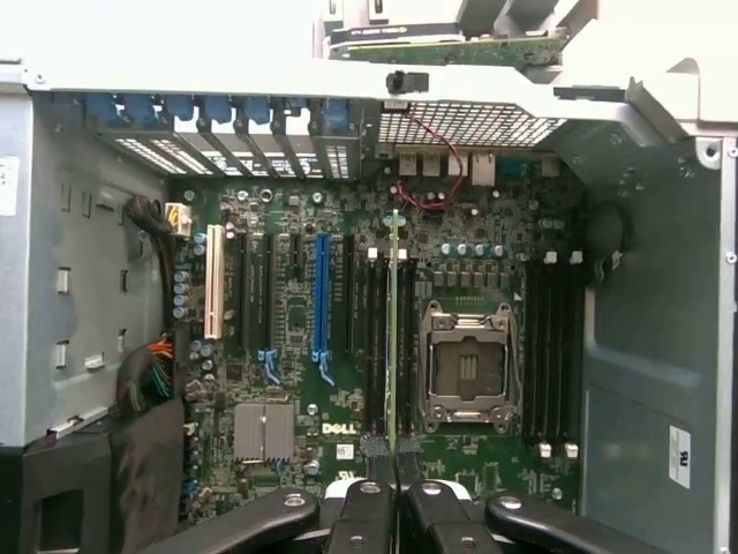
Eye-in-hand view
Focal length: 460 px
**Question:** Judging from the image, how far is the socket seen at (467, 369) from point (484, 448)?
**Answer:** Around 64 mm

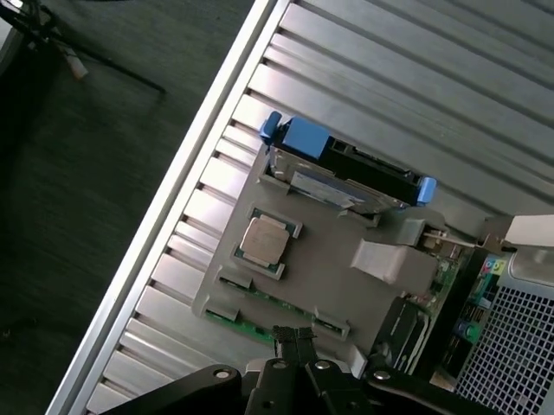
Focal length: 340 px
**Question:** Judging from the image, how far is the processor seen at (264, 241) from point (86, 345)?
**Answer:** Around 229 mm

